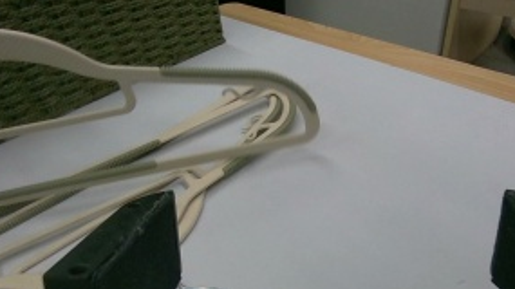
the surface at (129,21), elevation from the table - 6.6 cm
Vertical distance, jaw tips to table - 12.9 cm
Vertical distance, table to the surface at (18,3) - 11.0 cm
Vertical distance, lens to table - 21.1 cm
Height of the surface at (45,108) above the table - 1.5 cm
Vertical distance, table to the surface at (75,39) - 6.7 cm
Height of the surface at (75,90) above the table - 2.0 cm
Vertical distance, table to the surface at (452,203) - 0.0 cm
